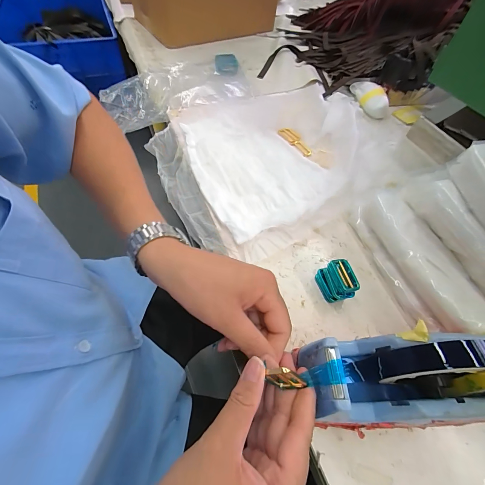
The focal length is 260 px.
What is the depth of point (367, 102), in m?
0.60
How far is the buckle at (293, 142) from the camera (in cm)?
53.5
